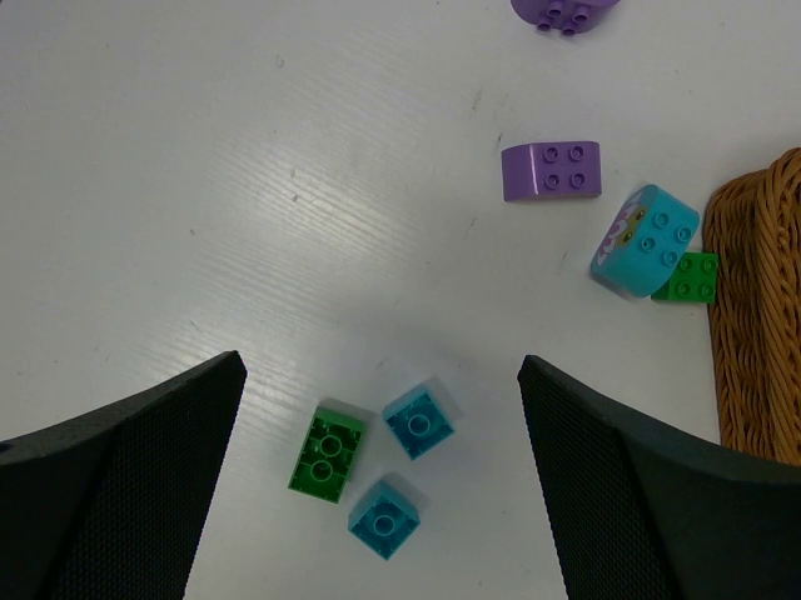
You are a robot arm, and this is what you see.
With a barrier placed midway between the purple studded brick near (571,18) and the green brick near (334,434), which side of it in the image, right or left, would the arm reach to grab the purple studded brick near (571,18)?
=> right
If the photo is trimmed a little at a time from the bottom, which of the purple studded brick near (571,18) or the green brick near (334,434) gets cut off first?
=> the green brick
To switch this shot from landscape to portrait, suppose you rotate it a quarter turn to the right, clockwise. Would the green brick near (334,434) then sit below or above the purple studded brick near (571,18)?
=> above
